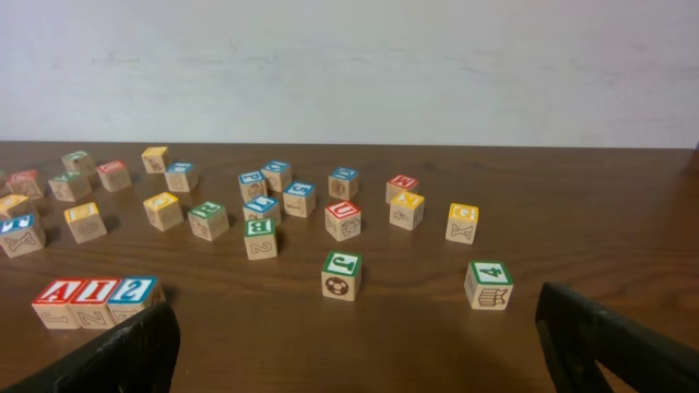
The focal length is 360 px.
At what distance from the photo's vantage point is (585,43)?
0.53 metres

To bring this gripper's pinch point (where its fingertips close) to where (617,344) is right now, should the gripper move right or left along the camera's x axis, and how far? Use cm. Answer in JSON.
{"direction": "right", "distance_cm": 5.1}

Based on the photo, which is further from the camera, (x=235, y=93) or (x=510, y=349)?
(x=235, y=93)

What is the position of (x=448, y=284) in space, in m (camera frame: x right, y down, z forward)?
(0.097, 0.085, 0.336)

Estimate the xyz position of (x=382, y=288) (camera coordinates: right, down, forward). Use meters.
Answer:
(0.035, 0.088, 0.332)

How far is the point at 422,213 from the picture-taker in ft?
1.38

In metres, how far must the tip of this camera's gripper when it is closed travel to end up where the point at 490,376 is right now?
0.22

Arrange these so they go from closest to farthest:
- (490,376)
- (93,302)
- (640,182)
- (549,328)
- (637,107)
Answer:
(549,328)
(490,376)
(93,302)
(640,182)
(637,107)

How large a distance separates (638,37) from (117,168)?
78.1 cm

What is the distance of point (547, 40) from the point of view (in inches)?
21.03

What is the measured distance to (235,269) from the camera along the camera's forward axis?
0.36 m

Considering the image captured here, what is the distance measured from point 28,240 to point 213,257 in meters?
0.20

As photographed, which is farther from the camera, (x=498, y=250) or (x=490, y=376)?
(x=498, y=250)

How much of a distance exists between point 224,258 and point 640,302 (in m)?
0.40

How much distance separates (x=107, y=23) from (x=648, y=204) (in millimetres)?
819

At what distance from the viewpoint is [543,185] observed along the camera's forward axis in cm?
50.1

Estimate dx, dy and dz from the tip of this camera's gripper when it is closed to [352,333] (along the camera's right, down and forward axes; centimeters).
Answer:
(0.5, 7.9, 19.5)

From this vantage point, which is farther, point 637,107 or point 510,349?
point 637,107

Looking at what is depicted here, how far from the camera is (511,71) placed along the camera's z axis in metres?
0.56

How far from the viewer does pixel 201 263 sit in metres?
0.36

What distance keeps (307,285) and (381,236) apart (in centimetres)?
10.8

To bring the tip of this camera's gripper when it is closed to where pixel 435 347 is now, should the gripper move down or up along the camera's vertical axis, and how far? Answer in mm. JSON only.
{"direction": "down", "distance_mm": 85}

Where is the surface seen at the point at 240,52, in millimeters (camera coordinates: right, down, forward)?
(-166, -225, 560)

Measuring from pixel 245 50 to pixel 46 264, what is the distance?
1.273ft

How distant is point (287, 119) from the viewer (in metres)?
0.61

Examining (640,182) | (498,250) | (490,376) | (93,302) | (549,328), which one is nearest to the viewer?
(549,328)

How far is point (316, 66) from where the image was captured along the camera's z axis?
1.856ft
